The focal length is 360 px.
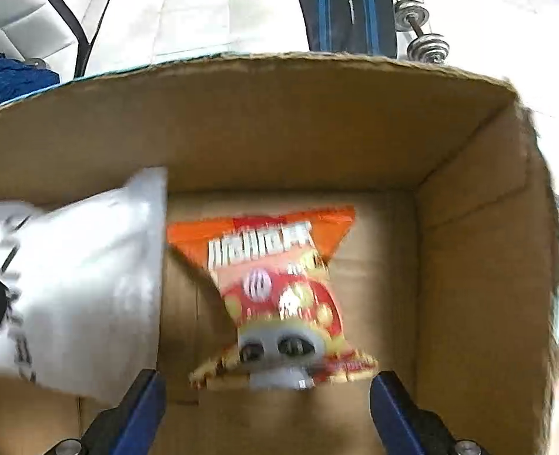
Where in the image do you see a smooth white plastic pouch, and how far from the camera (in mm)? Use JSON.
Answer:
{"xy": [87, 288], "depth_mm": 141}

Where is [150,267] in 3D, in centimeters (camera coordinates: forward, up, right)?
(15.8, -1.7, -5.8)

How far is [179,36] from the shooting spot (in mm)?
584

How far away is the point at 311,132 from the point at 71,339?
13.3cm

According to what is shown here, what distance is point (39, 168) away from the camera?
5.66 inches

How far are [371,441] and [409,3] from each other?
3.992ft

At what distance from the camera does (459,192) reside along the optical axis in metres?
0.14

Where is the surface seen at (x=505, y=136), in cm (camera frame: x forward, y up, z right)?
(9.9, 3.2, 7.2)

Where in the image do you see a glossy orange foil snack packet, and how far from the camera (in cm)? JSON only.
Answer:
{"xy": [281, 288], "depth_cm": 13.8}

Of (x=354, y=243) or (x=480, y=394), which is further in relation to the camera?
(x=354, y=243)

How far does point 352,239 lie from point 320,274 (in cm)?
5.0

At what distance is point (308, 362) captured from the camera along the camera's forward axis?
140 millimetres

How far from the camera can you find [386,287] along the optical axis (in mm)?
182

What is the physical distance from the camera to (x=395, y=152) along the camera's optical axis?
142mm

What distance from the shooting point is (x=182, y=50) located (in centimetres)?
57.6

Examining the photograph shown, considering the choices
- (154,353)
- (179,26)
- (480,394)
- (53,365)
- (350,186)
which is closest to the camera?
(480,394)

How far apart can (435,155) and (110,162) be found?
13.8cm

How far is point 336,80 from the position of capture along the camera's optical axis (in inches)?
3.88

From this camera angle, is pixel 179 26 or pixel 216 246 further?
pixel 179 26
